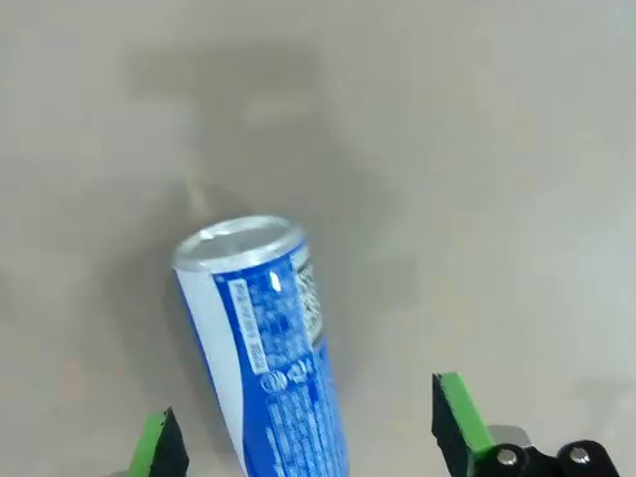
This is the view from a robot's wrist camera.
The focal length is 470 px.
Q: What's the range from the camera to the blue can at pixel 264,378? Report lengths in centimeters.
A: 17.1 centimeters.
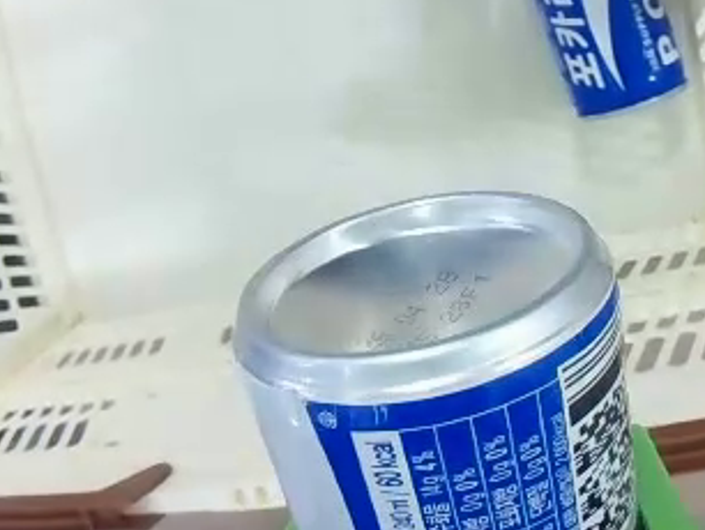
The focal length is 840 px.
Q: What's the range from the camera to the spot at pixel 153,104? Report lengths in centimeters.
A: 42.6 centimeters.
